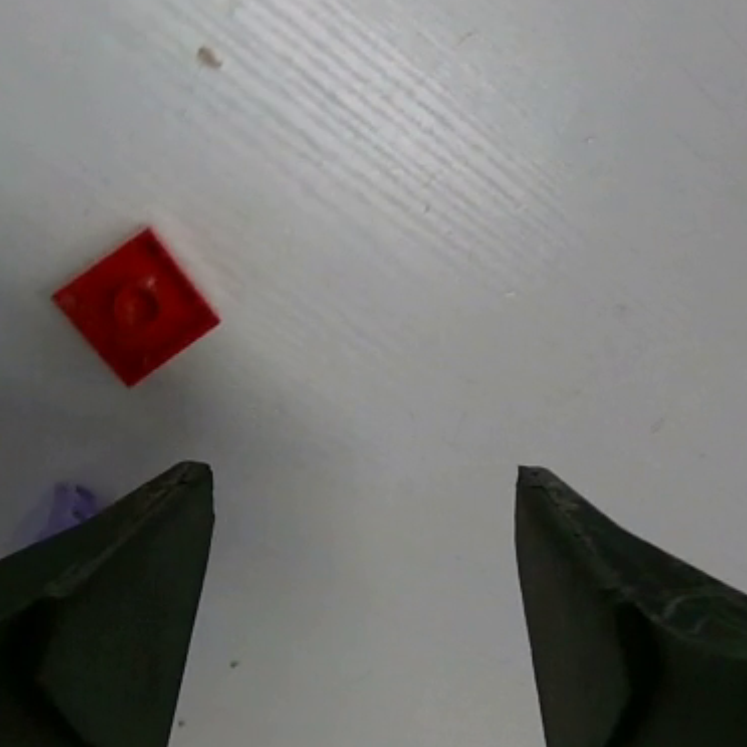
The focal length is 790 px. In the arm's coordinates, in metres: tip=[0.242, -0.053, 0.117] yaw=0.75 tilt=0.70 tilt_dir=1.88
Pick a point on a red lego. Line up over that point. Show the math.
Red lego: pixel (133, 304)
Spot straight below the gripper: (261, 362)
Offset right in the image ≈ -0.037 m
Offset up in the image ≈ 0.023 m
Image right, in the arm's axes = (cos(yaw), sin(yaw)) = (cos(0.75), sin(0.75)) = (0.732, 0.682)
Image up, in the arm's axes = (-sin(yaw), cos(yaw)) = (-0.682, 0.732)
Move = offset right · image right + offset up · image up = -0.037 · (0.732, 0.682) + 0.023 · (-0.682, 0.732) = (-0.043, -0.008) m
Goal = tip + move = (0.242, -0.053) + (-0.043, -0.008) = (0.199, -0.061) m
Distance to move = √((-0.043)² + (-0.008)²) = 0.044 m
Lined up to begin with (within 0.02 m)? 0.044 ≥ 0.02, so no
